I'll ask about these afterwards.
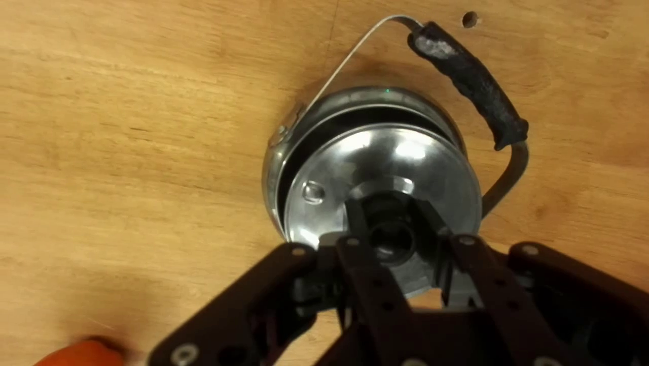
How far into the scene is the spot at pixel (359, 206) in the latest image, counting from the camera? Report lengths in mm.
Looks like 157 mm.

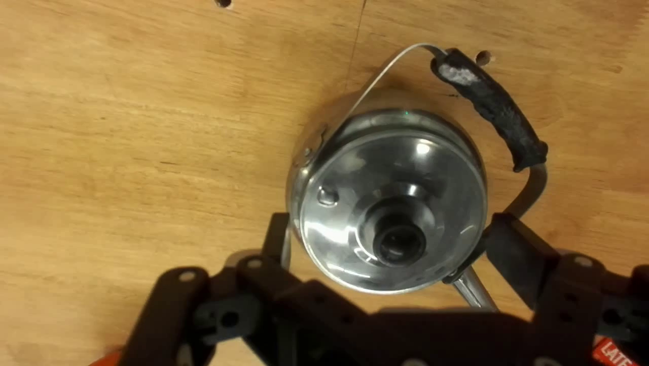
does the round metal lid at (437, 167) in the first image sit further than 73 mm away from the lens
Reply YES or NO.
YES.

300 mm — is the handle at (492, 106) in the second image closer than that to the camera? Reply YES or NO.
YES.

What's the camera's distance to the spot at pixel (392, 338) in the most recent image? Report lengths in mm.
Maybe 75 mm.

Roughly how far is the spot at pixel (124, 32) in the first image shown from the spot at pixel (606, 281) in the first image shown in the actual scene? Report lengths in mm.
~251 mm

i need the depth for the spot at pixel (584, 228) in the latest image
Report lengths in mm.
Roughly 278 mm.

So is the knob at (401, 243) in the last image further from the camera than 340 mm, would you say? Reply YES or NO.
NO.

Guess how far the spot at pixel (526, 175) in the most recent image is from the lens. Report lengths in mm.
I'd say 260 mm.

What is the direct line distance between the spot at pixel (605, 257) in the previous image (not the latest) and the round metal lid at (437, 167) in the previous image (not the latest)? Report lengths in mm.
The distance is about 218 mm.

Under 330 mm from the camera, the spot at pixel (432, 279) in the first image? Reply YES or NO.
YES.

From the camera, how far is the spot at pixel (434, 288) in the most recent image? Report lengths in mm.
300 mm.

